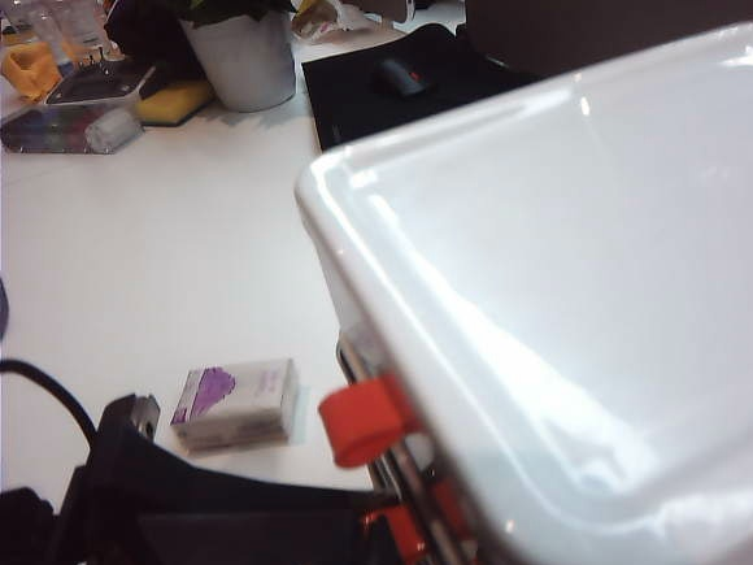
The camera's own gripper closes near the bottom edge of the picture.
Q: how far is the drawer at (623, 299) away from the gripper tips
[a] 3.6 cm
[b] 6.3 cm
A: b
